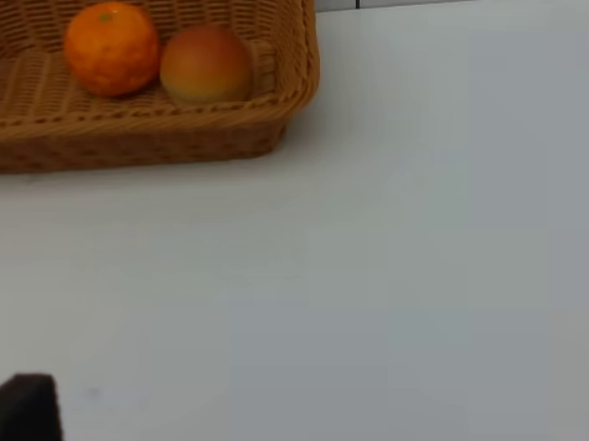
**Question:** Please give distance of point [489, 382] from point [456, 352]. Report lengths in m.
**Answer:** Approx. 0.025 metres

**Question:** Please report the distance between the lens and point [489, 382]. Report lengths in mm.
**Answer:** Approx. 416 millimetres

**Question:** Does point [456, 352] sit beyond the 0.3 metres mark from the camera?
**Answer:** Yes

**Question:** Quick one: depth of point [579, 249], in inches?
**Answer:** Approx. 18.6 inches

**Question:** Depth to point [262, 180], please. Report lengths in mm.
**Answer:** Approx. 541 millimetres

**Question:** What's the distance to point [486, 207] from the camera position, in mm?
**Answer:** Approx. 504 millimetres

